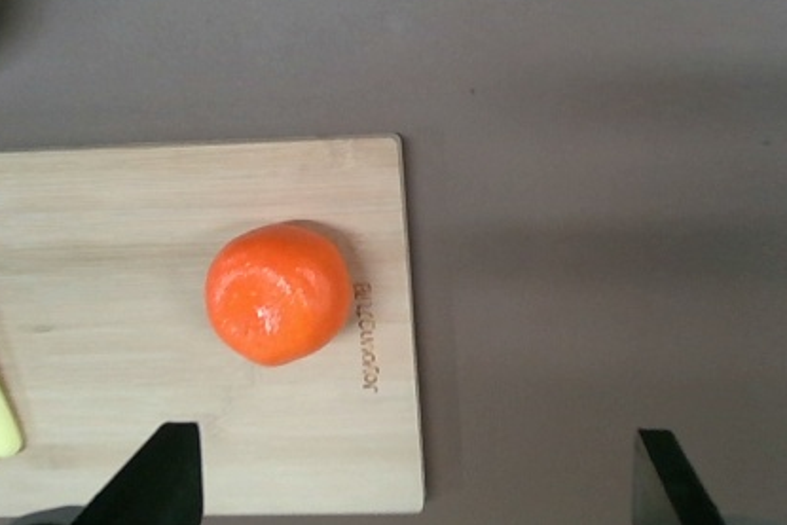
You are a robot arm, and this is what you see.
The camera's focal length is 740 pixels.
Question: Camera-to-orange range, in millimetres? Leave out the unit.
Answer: 363

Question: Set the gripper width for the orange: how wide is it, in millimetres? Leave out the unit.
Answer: 73

